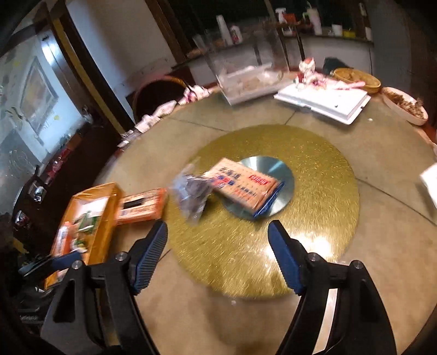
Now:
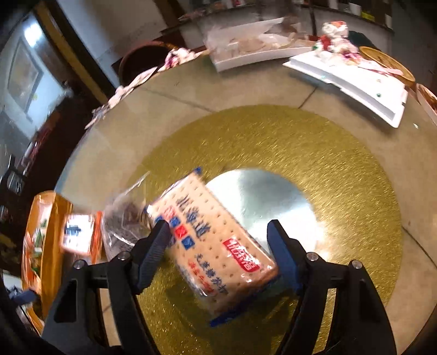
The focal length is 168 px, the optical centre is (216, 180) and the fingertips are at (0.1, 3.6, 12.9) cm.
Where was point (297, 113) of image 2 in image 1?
[283, 127]
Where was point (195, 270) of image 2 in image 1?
[239, 191]
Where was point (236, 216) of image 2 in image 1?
[253, 169]
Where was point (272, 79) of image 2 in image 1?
[267, 108]
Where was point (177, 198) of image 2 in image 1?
[219, 169]
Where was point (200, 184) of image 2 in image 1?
[230, 161]
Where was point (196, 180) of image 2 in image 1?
[227, 160]
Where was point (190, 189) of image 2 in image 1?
[226, 163]
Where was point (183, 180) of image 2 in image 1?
[219, 162]
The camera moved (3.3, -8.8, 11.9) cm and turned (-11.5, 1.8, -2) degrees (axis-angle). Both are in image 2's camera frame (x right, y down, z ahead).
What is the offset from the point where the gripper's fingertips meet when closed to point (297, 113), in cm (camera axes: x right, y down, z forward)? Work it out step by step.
Same point in image 1: (283, 127)
Lens distortion: noticeable, but triangulation still works here
Corrected for the turn = (283, 127) rotated by (11.5, -1.8, 2) degrees = (285, 90)
Parallax in y = 90 - 113 = -23 px
Pixels from centre = 90 - 180 = -90 px
Depth = (focal length * move down - pixels from centre * move ahead) / parallax = (168 * (-8.8) - (-90) * 11.9) / (-23) = (-1478.4 - (-1071)) / (-23) = -407.4 / (-23) = 17.7 cm
Right of the camera: about 9.7 cm
Down from the camera: about -8.2 cm
From the fingertips = (right, down, depth) - fingertips = (9.7, -8.2, 17.7) - (0.1, 3.6, 12.9) = (9.6, -11.8, 4.8) cm
Between the fingers? no
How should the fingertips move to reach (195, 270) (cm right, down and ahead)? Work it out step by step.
Same point in image 1: (239, 191)
Lens distortion: too large to triangulate
Depth by eye: about 10.3 cm
Right of the camera: about -1.4 cm
Down from the camera: about 6.1 cm
From the fingertips = (right, down, depth) - fingertips = (-1.4, 6.1, 10.3) - (0.1, 3.6, 12.9) = (-1.5, 2.5, -2.6) cm
Between the fingers? maybe
